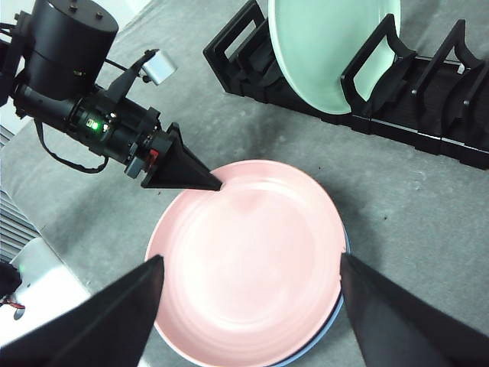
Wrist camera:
If a grasp were aimed at the exact centre of this view, on which side of the gripper would the pale green plate @ [336, 50] be, right or left?
right
If you swept your gaze across the photo from one side edge to the other, which edge, left or right, should you start from to reach the black rack @ [428, 106] as late as possible?
left
Which of the image's two halves, right or left, should you print if you want the part of the black rack @ [428, 106] out of the print?
left
